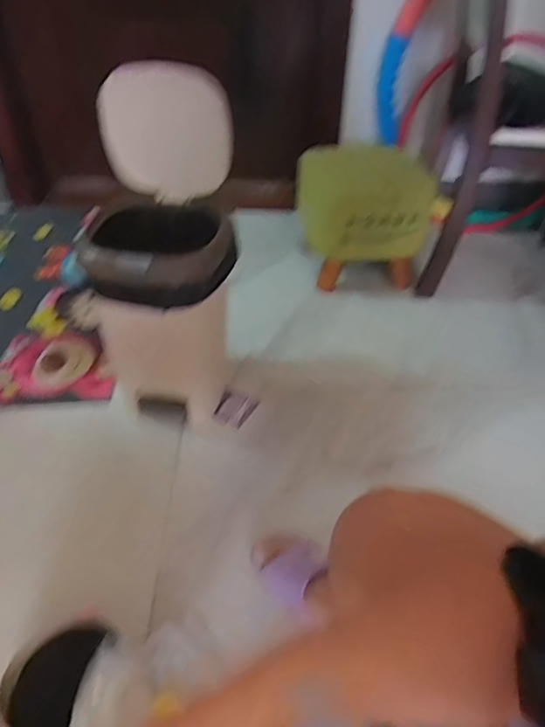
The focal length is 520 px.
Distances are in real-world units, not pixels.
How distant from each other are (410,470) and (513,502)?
0.21 m

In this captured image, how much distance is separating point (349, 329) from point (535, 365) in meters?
0.43

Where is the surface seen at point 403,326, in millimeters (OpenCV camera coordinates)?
(321, -91, 1270)

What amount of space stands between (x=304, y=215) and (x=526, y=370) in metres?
0.67

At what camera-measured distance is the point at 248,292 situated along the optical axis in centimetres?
134.8

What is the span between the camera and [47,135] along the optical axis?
152.6 centimetres

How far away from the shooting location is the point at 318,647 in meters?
0.31

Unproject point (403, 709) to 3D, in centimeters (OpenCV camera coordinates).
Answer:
(7.3, 19.2, 29.0)

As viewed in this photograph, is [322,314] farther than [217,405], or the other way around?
[322,314]

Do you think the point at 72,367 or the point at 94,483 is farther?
the point at 72,367

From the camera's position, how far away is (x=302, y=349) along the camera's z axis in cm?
135.2

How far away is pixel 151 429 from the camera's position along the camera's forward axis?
970 millimetres

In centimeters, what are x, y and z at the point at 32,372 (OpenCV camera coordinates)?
(-50.7, 1.9, 110.2)

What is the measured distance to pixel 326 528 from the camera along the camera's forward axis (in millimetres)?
911

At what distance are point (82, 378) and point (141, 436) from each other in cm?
22.6

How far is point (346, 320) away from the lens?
1.30m

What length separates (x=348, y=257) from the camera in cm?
136.3

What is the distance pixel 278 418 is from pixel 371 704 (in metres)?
0.76

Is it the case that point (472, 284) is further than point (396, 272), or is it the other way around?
point (472, 284)

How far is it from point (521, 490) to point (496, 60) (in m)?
0.83

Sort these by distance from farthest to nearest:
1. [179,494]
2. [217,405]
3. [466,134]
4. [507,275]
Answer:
[507,275], [466,134], [217,405], [179,494]

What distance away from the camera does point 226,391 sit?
1.04m

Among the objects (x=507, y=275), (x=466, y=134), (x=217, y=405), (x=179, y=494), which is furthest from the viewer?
(x=507, y=275)
